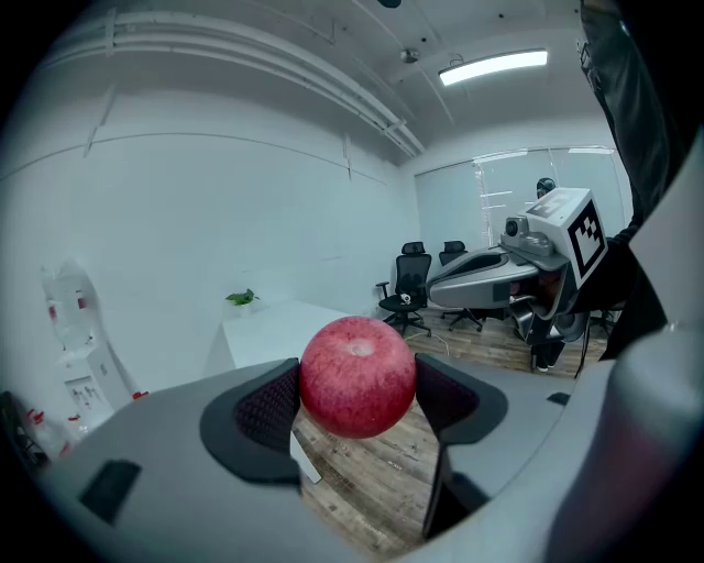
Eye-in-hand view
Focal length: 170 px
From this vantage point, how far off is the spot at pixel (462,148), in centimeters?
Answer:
208.7 centimeters
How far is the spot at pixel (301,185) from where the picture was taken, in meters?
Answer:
1.447 meters
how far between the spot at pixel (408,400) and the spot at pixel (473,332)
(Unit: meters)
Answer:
2.395 meters
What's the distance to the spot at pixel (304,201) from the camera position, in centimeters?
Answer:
147.5 centimeters
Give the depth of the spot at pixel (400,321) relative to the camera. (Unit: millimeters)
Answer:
2222 millimeters
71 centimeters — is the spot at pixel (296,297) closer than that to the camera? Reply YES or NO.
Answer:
NO
